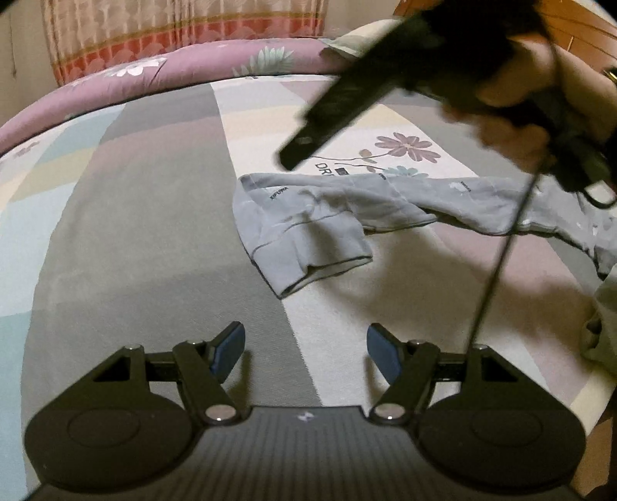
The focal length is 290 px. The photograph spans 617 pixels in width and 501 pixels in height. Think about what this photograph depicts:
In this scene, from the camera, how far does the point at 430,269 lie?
9.22 inches

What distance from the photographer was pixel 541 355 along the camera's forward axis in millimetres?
175

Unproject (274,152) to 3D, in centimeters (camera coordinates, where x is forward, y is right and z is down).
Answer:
(35.6, -4.0, -14.0)

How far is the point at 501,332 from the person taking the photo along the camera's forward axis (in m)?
0.192

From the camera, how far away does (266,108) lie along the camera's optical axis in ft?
1.586

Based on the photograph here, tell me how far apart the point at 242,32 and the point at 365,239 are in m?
2.343

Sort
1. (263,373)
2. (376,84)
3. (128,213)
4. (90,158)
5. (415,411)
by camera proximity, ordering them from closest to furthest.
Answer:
(415,411) → (376,84) → (263,373) → (128,213) → (90,158)

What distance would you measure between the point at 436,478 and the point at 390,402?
2.8 centimetres

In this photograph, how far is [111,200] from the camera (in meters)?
0.277

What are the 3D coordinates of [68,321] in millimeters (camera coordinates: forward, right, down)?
(174, -196, 51)

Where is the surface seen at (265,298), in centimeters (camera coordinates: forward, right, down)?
(20.5, -2.8, 2.8)

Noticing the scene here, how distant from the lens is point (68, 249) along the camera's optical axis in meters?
0.225

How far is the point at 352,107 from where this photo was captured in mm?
116

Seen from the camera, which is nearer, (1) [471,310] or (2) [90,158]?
(1) [471,310]

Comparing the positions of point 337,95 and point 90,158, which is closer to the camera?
point 337,95

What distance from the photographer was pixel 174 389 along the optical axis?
0.155m

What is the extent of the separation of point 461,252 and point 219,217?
0.775 ft

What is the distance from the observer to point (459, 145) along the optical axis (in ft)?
1.447

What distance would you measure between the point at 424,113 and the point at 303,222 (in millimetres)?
493

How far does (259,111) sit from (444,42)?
44.9 cm

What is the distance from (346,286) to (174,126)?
0.415 metres

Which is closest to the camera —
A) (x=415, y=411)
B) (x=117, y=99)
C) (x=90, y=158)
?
(x=415, y=411)
